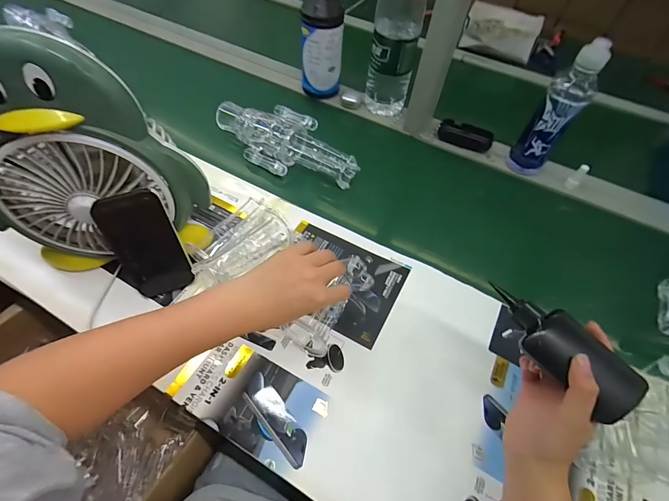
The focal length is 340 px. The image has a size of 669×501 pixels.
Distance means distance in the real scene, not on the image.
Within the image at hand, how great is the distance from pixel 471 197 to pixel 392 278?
0.382 meters

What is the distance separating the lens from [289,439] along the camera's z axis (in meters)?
0.391

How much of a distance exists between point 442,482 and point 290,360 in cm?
22.1

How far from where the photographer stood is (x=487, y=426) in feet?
1.329

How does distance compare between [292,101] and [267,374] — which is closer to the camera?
[267,374]

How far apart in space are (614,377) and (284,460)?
339mm

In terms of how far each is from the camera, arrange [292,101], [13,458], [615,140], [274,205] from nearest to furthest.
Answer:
[13,458] < [274,205] < [292,101] < [615,140]

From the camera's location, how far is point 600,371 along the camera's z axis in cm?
30.4

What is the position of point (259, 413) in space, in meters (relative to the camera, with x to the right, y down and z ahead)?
(-0.091, 0.196, 0.405)

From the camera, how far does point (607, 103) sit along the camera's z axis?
1094 mm

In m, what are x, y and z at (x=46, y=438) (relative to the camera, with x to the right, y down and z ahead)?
(-0.224, 0.146, 0.262)

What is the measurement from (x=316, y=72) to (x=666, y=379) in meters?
0.772

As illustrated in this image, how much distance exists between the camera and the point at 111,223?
1.331ft

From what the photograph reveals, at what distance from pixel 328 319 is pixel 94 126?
34.7 centimetres

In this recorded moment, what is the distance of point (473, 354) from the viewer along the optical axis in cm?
46.2

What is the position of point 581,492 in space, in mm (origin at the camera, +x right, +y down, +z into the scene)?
(279, 273, 381)

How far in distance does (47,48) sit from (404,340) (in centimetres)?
49.5

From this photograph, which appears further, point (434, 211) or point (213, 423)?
point (434, 211)

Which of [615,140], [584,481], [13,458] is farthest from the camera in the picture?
[615,140]

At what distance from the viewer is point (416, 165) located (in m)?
0.845

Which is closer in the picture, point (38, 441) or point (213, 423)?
point (38, 441)

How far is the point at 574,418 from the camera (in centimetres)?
29.0

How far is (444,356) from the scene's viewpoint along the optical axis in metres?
0.455
